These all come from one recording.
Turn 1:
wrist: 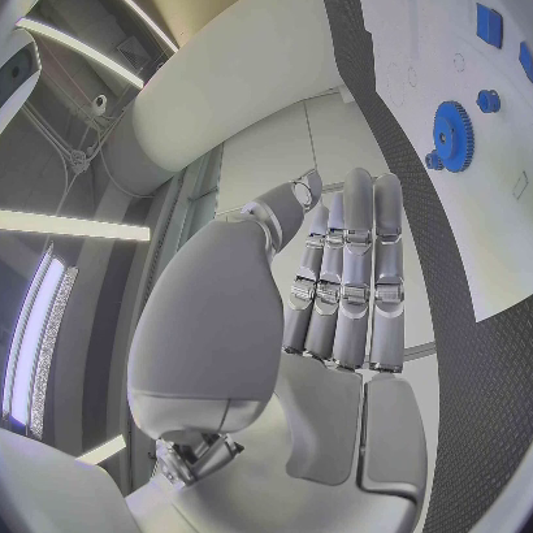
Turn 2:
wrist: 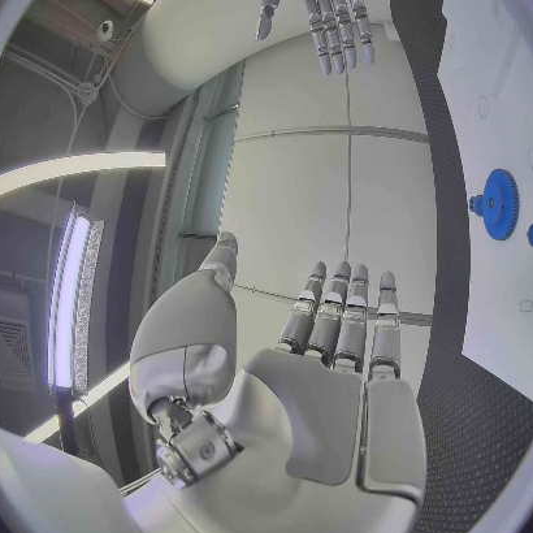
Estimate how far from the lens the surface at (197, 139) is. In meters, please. about 1.635 m
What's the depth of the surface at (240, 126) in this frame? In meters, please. about 1.151 m
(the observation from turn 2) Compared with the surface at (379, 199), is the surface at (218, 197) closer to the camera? no
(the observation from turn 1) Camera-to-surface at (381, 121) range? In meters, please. about 0.274 m
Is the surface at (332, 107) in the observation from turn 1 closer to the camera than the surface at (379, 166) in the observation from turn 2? no
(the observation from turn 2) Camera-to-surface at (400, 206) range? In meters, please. about 0.736 m
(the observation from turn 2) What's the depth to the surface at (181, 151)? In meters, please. about 1.471 m
